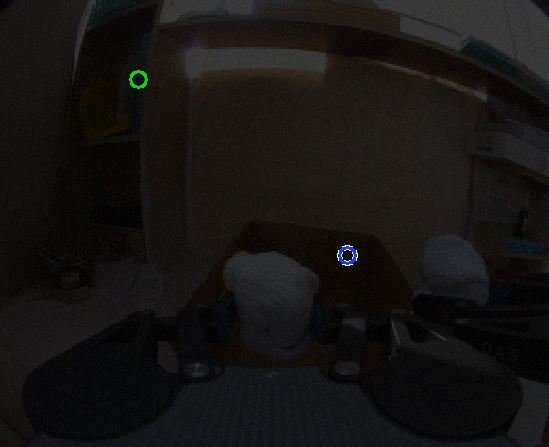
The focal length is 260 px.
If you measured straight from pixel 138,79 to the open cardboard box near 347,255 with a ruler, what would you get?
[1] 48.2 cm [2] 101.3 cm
[1]
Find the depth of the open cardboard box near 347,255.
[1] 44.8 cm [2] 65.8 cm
[1]
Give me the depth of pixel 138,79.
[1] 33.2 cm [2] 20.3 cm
[1]
